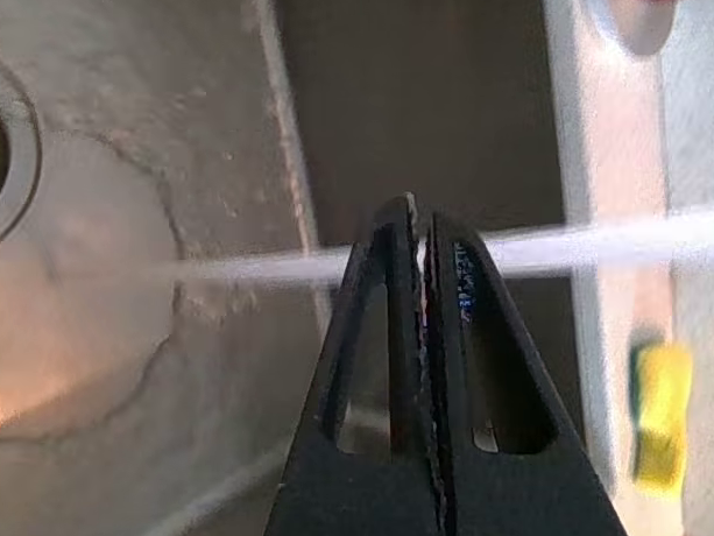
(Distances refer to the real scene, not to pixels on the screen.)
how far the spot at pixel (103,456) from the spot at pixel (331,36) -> The estimated distance from the spot at pixel (331,36) to the spot at pixel (103,456) is 31.2 centimeters.
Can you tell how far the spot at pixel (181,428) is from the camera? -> From the viewpoint of this photo, the spot at pixel (181,428) is 49.1 centimeters away.
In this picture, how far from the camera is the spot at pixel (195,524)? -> The camera depth at the spot at pixel (195,524) is 49.3 centimeters.
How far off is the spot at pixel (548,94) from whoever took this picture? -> Measured from the camera, the spot at pixel (548,94) is 43.6 centimeters away.
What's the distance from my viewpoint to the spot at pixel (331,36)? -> By my estimate, the spot at pixel (331,36) is 51.8 centimeters from the camera.
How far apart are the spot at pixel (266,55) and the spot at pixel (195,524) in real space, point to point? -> The spot at pixel (266,55) and the spot at pixel (195,524) are 32.3 centimeters apart.
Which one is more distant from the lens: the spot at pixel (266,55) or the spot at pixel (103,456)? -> Of the spot at pixel (266,55) and the spot at pixel (103,456), the camera is farther from the spot at pixel (266,55).
